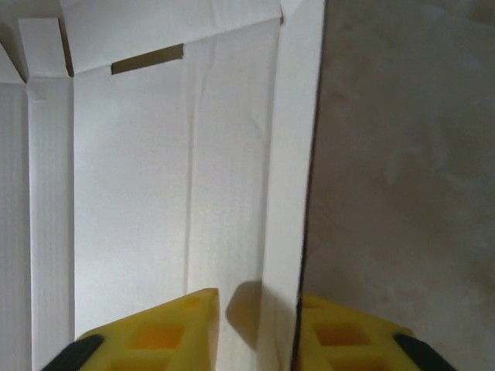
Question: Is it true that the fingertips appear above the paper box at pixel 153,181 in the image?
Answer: no

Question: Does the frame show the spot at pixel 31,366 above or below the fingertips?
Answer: below

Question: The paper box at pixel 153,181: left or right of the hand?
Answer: left

